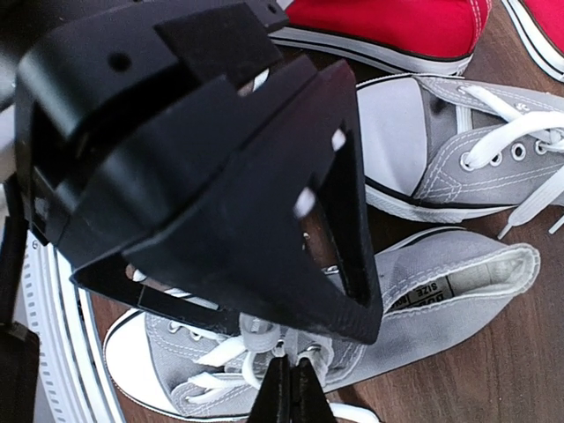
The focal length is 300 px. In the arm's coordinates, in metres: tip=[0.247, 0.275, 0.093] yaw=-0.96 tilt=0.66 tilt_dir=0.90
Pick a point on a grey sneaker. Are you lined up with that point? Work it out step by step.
Grey sneaker: at (459, 149)
Going straight down, the gripper lands at: (320, 328)
Error right in the picture ≈ 0.078 m
Error up in the picture ≈ 0.087 m
Picture right, in the arm's axes = (cos(yaw), sin(yaw)) = (cos(-0.96), sin(-0.96)) = (0.574, -0.819)
Picture up, in the arm's axes = (-sin(yaw), cos(yaw)) = (0.819, 0.574)
Move = error right × picture right + error up × picture up = 0.078 × (0.574, -0.819) + 0.087 × (0.819, 0.574) = (0.116, -0.014) m
Goal = tip + move = (0.247, 0.275) + (0.116, -0.014) = (0.363, 0.261) m
Length of the move = √(0.116² + (-0.014)²) = 0.117 m
Lined up (within 0.02 m)? 0.117 ≥ 0.02, so no
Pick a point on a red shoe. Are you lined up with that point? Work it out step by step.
Red shoe: at (394, 35)
Going straight down, the gripper lands at: (320, 328)
Error right in the picture ≈ 0.060 m
Error up in the picture ≈ 0.171 m
Picture right, in the arm's axes = (cos(yaw), sin(yaw)) = (cos(-0.96), sin(-0.96)) = (0.574, -0.819)
Picture up, in the arm's axes = (-sin(yaw), cos(yaw)) = (0.819, 0.574)
Move = error right × picture right + error up × picture up = 0.060 × (0.574, -0.819) + 0.171 × (0.819, 0.574) = (0.174, 0.049) m
Goal = tip + move = (0.247, 0.275) + (0.174, 0.049) = (0.421, 0.324) m
Length of the move = √(0.174² + 0.049²) = 0.181 m
Lined up (within 0.02 m)? 0.181 ≥ 0.02, so no
